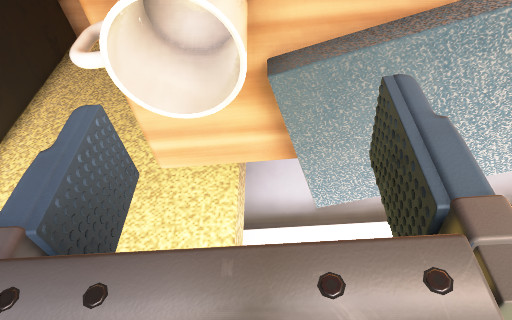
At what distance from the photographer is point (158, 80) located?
26.4 cm

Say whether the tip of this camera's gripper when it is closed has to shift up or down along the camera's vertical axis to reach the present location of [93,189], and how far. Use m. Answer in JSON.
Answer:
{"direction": "down", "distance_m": 0.020}

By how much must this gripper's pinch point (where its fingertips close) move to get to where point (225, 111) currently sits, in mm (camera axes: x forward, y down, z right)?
(230, -39, -27)

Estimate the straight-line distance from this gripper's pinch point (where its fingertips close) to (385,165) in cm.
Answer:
5.1

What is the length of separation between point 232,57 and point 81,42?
10.7cm

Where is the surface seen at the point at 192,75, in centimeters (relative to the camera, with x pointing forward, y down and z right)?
(28.0, -6.8, -5.1)

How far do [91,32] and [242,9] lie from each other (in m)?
0.11

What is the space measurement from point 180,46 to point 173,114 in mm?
85

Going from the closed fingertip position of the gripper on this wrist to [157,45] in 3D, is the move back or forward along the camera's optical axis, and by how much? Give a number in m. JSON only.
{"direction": "forward", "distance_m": 0.154}

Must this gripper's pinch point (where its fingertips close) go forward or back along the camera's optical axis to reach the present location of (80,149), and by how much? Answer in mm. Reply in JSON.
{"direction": "back", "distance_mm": 23}

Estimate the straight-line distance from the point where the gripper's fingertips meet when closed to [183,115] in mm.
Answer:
129

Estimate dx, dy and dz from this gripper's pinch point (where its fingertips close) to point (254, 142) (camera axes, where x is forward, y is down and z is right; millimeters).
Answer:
(262, -9, 3)

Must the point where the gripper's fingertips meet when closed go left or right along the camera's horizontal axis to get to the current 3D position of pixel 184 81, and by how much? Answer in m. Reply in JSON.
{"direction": "left", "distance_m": 0.052}

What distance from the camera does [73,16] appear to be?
102.6 centimetres

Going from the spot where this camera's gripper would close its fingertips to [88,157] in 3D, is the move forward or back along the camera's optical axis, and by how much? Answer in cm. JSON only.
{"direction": "back", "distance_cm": 1.9}

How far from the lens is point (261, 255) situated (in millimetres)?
66

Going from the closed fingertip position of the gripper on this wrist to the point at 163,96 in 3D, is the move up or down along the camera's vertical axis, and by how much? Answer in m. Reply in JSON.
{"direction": "up", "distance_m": 0.036}

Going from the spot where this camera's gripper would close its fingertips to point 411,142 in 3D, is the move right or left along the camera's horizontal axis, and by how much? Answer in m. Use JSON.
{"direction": "right", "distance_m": 0.045}

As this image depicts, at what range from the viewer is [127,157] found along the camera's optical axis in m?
0.14

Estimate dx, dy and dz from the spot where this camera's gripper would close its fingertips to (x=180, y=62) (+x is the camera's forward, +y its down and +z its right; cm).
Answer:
(15.9, -7.0, -5.8)
